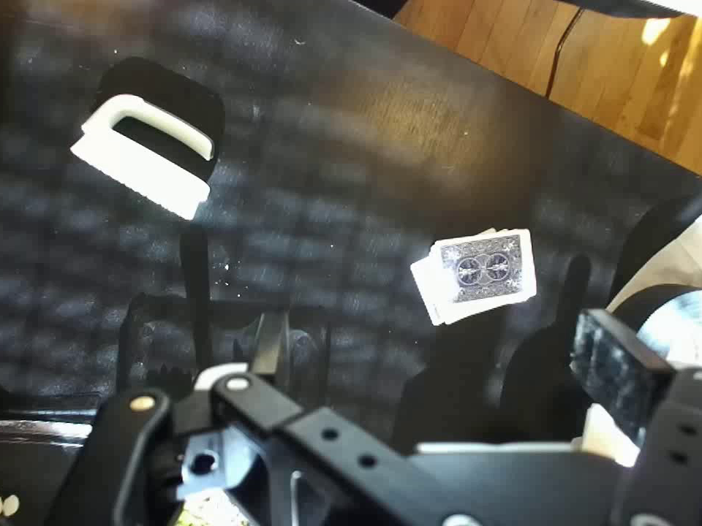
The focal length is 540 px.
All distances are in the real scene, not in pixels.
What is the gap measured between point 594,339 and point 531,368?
398 mm

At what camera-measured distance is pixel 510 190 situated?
0.50 m

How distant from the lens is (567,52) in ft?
4.38

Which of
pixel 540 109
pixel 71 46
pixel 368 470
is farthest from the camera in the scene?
pixel 540 109

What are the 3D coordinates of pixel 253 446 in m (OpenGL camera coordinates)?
(-0.019, -0.035, -0.101)

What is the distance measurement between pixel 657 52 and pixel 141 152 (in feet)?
4.65

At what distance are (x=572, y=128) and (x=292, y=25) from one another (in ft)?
0.88

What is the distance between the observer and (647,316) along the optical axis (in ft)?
1.65

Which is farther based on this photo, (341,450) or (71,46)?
(71,46)

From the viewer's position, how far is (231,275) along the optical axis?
18.48 inches

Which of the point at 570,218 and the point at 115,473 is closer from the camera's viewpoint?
the point at 115,473

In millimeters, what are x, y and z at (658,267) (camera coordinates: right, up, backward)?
(294, -5, -524)

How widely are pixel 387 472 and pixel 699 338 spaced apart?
51.7 cm

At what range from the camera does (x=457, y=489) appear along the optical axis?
0.257 ft

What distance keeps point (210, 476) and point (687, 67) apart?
5.421 ft

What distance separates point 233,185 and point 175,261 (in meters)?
0.08

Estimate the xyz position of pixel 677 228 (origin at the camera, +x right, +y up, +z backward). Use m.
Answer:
(0.317, 0.034, -0.533)

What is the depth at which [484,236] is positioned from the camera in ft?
1.65

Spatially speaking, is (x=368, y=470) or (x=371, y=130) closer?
(x=368, y=470)

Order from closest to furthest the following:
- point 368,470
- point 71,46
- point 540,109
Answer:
1. point 368,470
2. point 71,46
3. point 540,109

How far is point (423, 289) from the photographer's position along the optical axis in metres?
0.50

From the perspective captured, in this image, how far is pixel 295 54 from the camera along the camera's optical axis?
45.6 centimetres

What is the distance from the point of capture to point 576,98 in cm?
135.4
